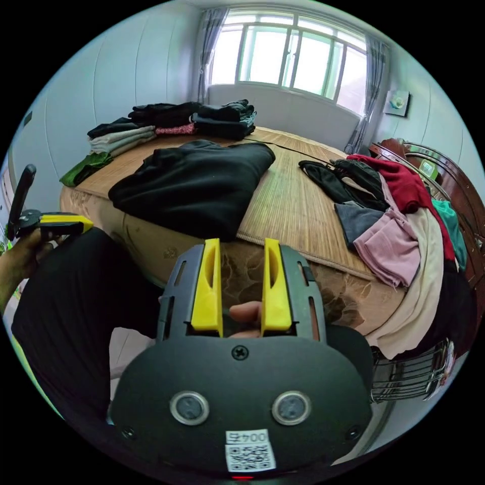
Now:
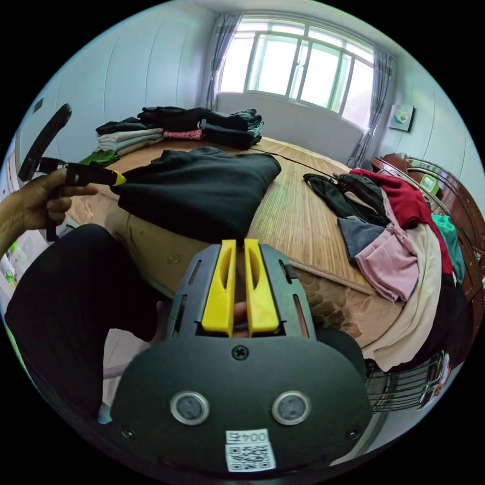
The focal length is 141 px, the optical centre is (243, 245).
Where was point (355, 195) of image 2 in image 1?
[353, 181]
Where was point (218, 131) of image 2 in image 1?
[210, 123]
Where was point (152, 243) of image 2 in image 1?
[148, 239]
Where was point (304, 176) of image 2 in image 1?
[300, 163]
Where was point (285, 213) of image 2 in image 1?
[280, 201]
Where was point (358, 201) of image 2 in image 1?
[356, 187]
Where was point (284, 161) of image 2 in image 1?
[278, 150]
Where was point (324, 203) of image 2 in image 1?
[320, 189]
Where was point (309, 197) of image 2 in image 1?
[305, 184]
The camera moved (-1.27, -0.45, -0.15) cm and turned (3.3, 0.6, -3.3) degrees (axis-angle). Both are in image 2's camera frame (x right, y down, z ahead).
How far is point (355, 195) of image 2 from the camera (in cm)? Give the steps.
Same point in image 1: (353, 181)
Lens distortion: too large to triangulate
Depth by eye ≈ 48.6 cm
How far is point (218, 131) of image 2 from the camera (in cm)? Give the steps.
Same point in image 1: (210, 123)
Lens distortion: too large to triangulate
Depth by eye ≈ 70.7 cm
